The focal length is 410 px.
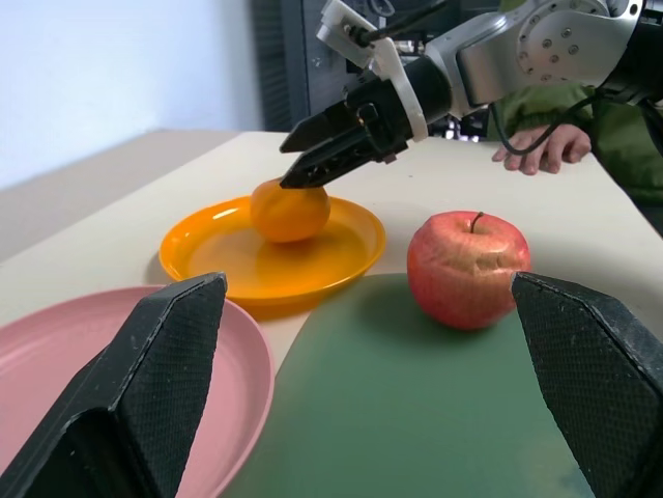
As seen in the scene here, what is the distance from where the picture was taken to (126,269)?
38.7 cm

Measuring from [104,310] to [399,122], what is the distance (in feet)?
0.84

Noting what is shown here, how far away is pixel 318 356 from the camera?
0.27m

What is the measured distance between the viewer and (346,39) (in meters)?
0.29

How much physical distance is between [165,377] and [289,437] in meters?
0.16

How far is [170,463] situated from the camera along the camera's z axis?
6.8cm

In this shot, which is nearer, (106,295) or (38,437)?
(38,437)

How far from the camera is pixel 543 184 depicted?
557 mm

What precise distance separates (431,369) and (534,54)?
21.6 cm

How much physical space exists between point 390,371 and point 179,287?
19.1 cm

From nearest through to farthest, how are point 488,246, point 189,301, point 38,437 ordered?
point 38,437
point 189,301
point 488,246

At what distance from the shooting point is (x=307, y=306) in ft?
1.03

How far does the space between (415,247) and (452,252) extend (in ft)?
0.09

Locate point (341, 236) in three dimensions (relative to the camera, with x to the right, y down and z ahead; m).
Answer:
(0.010, -0.015, 0.401)

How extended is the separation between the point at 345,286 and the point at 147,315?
10.38 inches

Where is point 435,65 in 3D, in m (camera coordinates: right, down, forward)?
(0.073, -0.129, 0.283)

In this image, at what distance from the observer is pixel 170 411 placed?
0.07 meters

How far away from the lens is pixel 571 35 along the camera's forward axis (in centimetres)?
25.7

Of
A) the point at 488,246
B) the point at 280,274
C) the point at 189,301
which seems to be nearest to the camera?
the point at 189,301

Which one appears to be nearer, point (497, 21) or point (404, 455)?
point (404, 455)

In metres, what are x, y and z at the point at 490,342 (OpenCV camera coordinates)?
(0.103, 0.060, 0.264)

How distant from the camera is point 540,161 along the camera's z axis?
1.811 feet

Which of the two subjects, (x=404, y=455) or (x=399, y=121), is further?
(x=399, y=121)
